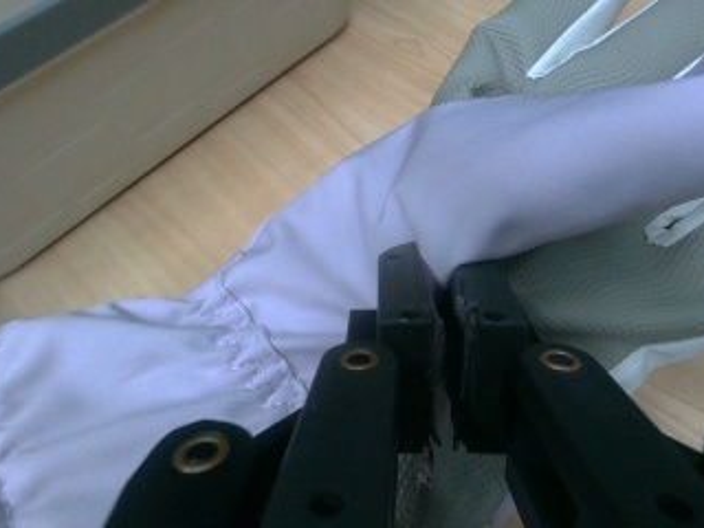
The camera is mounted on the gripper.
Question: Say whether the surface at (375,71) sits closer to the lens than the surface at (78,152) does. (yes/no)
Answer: No.

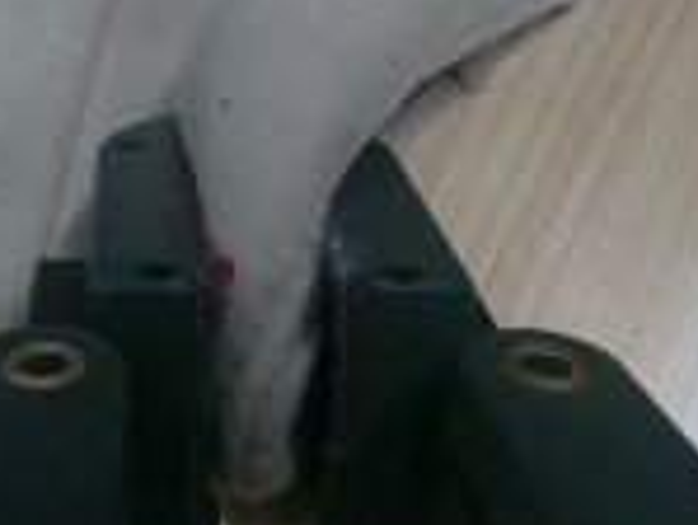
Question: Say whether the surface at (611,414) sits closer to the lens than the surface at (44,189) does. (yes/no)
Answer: Yes.

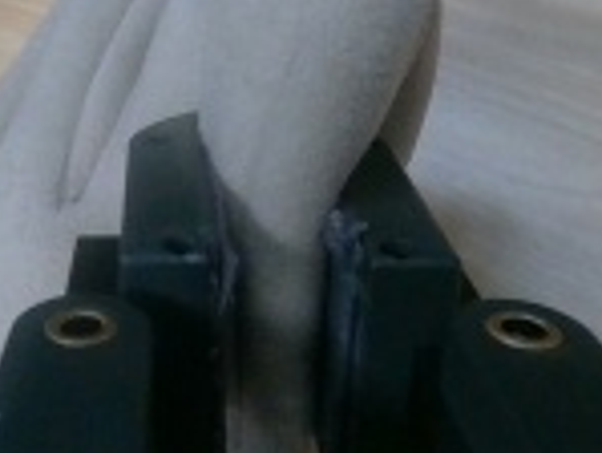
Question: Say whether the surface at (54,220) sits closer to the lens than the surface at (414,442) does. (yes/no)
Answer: No.

